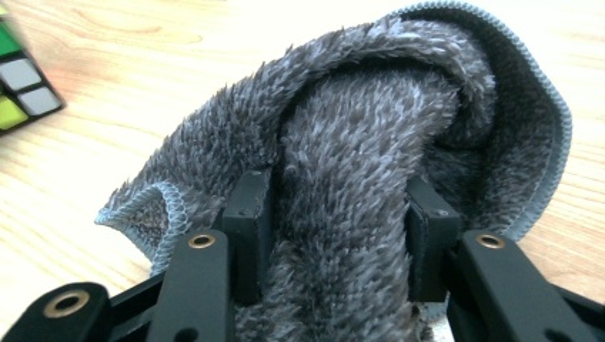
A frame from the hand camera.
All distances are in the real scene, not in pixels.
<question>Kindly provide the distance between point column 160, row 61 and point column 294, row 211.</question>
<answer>about 18.9 centimetres</answer>
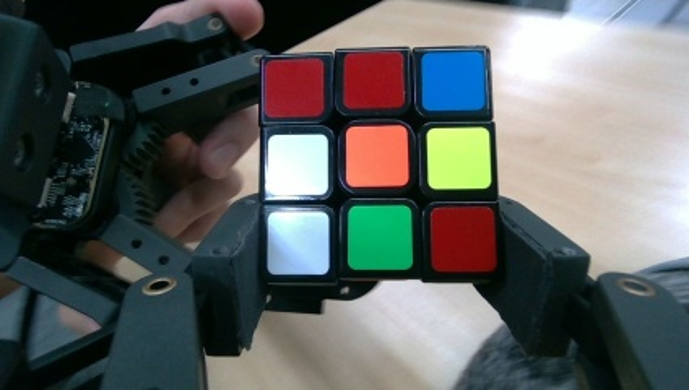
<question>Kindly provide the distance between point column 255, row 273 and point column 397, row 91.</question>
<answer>about 5.1 centimetres</answer>
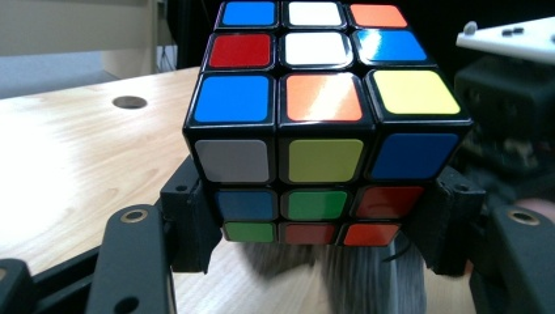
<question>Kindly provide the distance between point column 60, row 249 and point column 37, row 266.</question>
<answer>about 1.8 centimetres</answer>
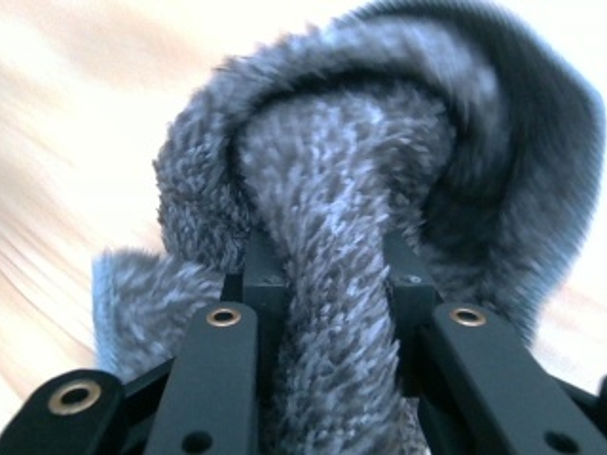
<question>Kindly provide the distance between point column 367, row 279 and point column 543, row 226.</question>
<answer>about 5.4 centimetres</answer>
